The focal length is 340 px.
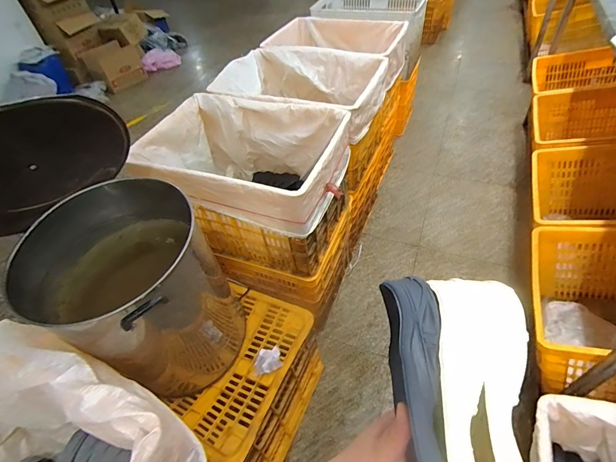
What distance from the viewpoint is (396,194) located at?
6.834 ft

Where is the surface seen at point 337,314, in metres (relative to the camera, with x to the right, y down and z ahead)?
(0.135, 0.373, 1.568)

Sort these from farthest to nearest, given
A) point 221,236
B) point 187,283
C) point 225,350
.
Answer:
point 221,236, point 225,350, point 187,283

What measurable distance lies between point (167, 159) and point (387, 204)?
4.106ft

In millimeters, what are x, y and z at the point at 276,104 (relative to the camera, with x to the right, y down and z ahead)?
(-121, -492, 1313)

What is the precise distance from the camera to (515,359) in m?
0.260

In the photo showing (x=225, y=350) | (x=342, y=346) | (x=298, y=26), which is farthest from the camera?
(x=298, y=26)

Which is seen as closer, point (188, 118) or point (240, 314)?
point (240, 314)

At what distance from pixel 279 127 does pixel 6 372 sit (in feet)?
3.445

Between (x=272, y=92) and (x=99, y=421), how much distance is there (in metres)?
1.553

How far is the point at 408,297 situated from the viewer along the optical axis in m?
0.300

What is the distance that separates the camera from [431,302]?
290 millimetres

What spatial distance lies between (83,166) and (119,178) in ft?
0.351

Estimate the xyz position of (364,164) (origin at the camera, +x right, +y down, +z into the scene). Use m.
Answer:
(0.260, -0.309, 1.556)

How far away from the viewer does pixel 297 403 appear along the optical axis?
1238 mm

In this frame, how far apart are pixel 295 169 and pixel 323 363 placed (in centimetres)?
81.9

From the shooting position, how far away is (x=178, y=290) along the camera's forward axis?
0.763 metres

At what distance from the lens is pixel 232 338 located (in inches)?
44.40

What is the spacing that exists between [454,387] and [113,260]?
935 millimetres

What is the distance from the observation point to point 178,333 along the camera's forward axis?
111.2 centimetres

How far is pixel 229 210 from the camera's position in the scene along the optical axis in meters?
1.105

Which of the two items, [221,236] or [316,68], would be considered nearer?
[221,236]

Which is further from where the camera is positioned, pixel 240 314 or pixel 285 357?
pixel 240 314
